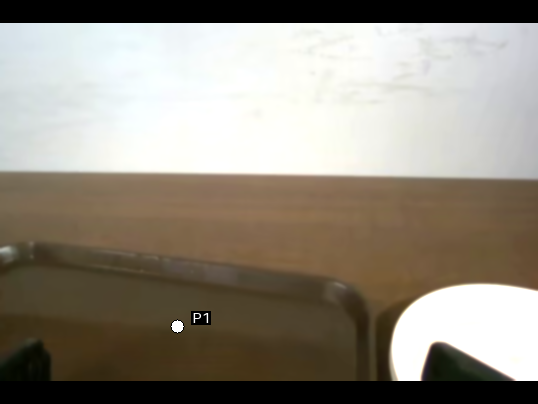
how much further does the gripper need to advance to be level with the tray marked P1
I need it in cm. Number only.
20.4
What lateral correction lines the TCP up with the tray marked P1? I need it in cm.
left: 5.1
